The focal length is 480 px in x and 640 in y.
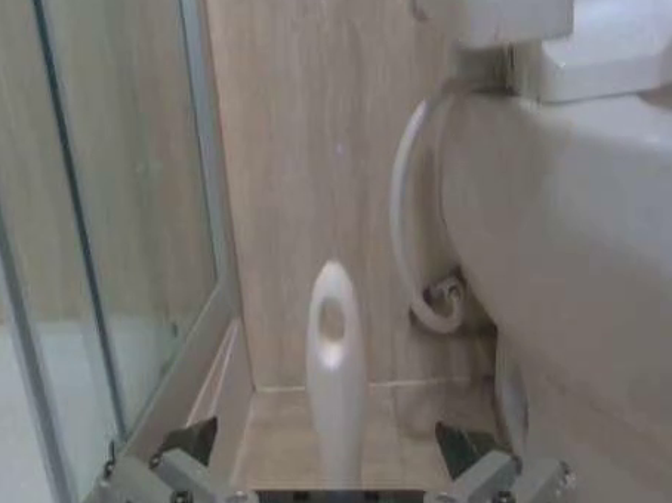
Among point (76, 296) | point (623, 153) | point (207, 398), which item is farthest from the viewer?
point (207, 398)

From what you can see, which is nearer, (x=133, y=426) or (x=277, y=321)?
(x=133, y=426)

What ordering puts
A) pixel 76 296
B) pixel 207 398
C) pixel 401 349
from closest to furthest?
pixel 76 296
pixel 207 398
pixel 401 349

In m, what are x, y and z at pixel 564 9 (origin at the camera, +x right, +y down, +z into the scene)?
(0.148, -0.118, 0.328)

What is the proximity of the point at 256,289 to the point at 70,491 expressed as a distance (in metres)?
0.39

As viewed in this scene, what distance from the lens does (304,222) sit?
2.602ft

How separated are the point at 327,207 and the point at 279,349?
197mm

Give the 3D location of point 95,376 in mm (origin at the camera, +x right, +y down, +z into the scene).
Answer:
(-228, 88, 431)

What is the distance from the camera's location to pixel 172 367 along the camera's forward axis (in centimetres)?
58.4

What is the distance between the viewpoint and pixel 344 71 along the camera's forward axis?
0.77 meters

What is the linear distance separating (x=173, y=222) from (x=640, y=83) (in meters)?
0.54

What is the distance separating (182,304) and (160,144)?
0.16m

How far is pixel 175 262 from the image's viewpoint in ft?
2.13

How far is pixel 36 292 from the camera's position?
0.36 metres

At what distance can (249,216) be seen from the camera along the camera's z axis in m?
0.73

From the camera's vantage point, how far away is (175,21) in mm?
658

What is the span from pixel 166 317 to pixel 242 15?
13.41 inches

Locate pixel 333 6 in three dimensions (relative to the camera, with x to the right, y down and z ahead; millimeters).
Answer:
(-8, -274, 732)

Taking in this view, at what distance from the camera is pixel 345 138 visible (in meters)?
0.80

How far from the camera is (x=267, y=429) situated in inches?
29.63

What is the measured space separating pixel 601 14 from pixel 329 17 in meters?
0.42

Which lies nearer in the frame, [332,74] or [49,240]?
[49,240]

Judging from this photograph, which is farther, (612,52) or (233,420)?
(233,420)
